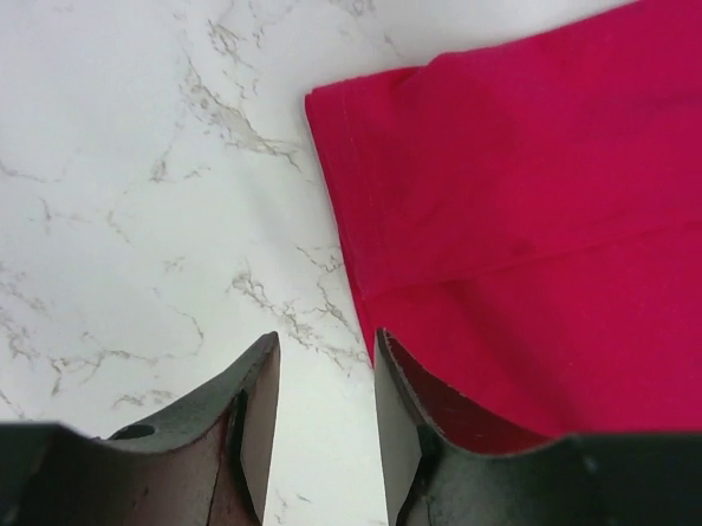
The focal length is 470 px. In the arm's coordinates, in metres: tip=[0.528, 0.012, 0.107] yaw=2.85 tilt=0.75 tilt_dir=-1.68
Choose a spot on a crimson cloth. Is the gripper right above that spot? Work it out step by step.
Crimson cloth: at (514, 183)
Where the gripper would land: (357, 295)
Offset right in the picture ≈ 0.074 m
Offset up in the picture ≈ 0.056 m
Picture right, in the arm's axes = (cos(yaw), sin(yaw)) = (cos(2.85), sin(2.85)) = (-0.958, 0.287)
Picture up, in the arm's axes = (-sin(yaw), cos(yaw)) = (-0.287, -0.958)
Move = offset right × picture right + offset up × picture up = 0.074 × (-0.958, 0.287) + 0.056 × (-0.287, -0.958) = (-0.087, -0.032) m
New position = tip + move = (0.528, 0.012) + (-0.087, -0.032) = (0.441, -0.020) m
Length of the move = √((-0.087)² + (-0.032)²) = 0.093 m
Lined up (within 0.02 m)? 0.093 ≥ 0.02, so no
